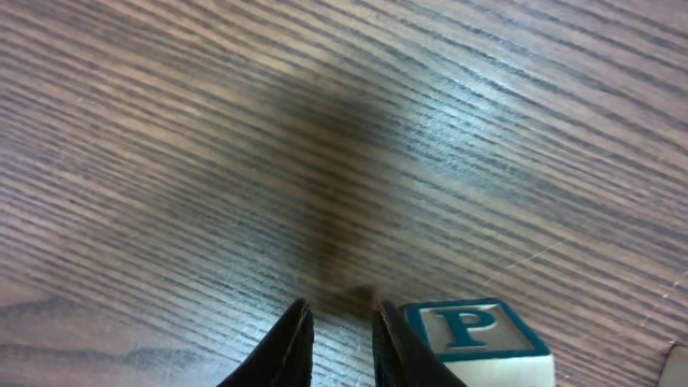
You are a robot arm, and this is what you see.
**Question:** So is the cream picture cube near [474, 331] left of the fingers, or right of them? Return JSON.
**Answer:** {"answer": "right"}

